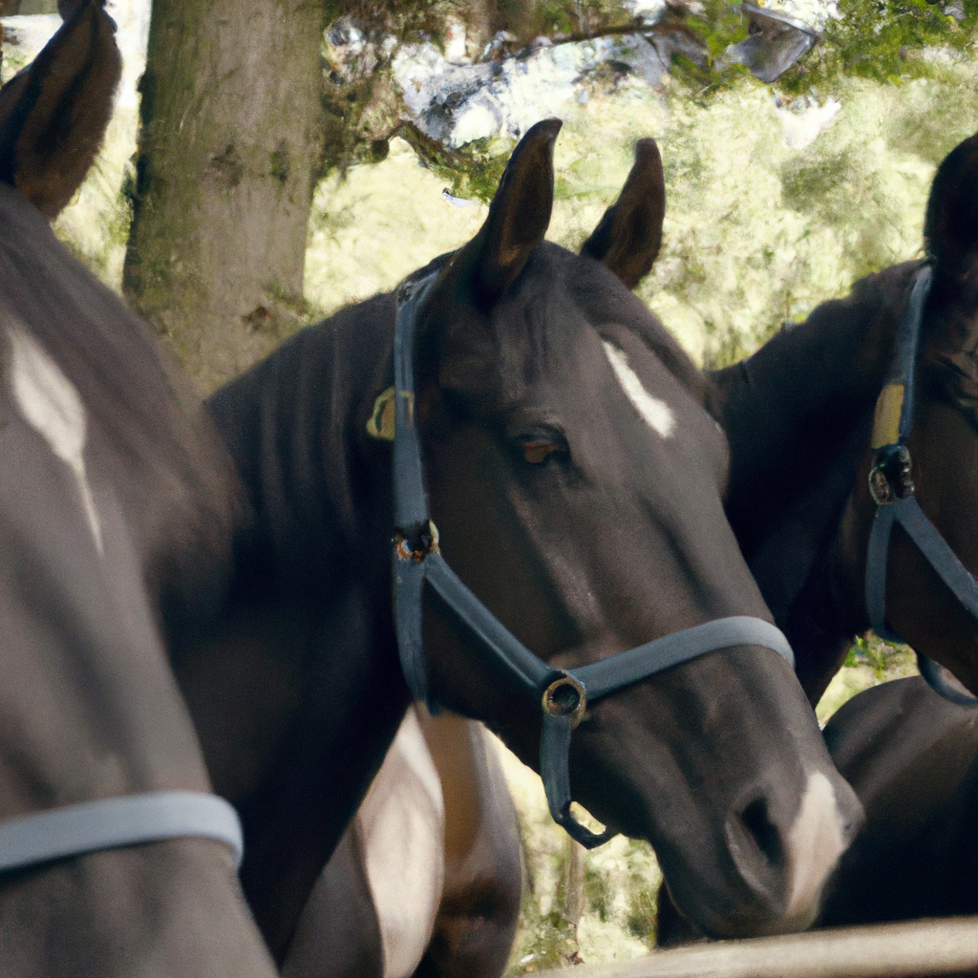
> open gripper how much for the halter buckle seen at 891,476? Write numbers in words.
four centimetres
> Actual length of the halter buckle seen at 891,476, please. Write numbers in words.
six centimetres
